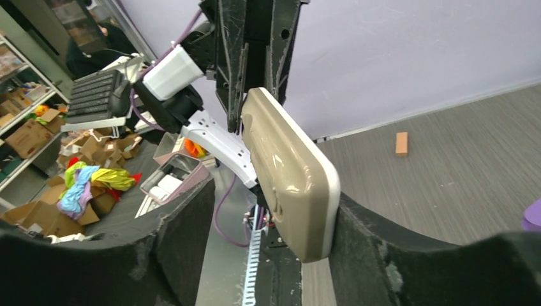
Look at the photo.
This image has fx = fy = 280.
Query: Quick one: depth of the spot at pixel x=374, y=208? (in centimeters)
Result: 61.0
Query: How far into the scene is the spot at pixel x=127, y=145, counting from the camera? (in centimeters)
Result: 323.2
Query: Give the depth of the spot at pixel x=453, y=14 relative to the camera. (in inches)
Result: 25.3
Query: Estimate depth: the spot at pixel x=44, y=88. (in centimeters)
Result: 346.4
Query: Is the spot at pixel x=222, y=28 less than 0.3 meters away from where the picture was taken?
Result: yes
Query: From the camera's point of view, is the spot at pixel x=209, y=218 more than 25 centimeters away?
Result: no
